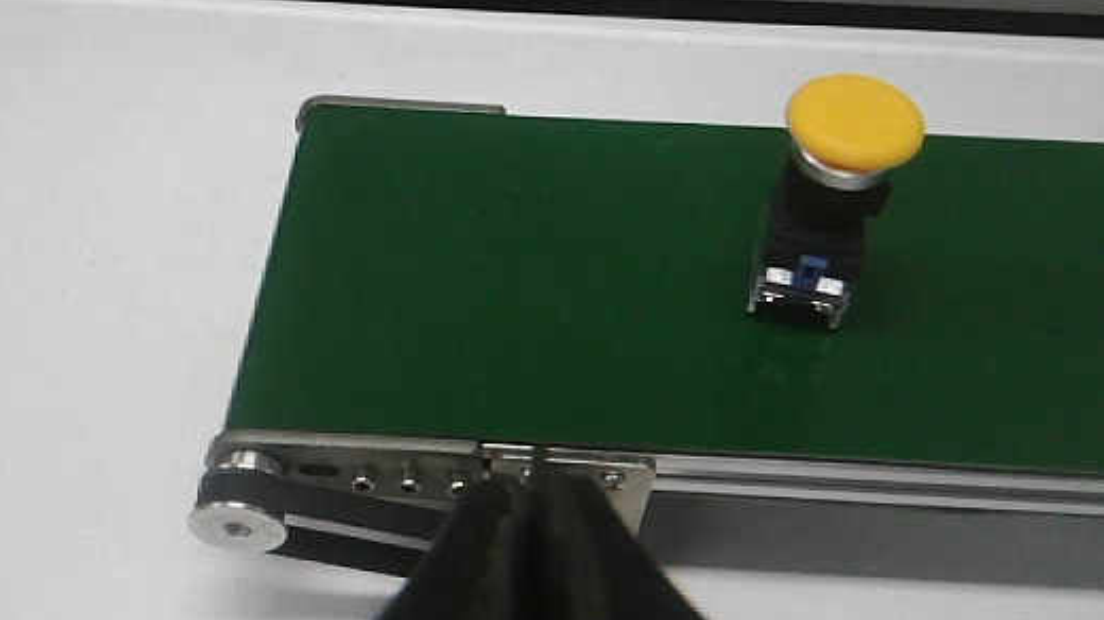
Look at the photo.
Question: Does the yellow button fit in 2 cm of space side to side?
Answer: No

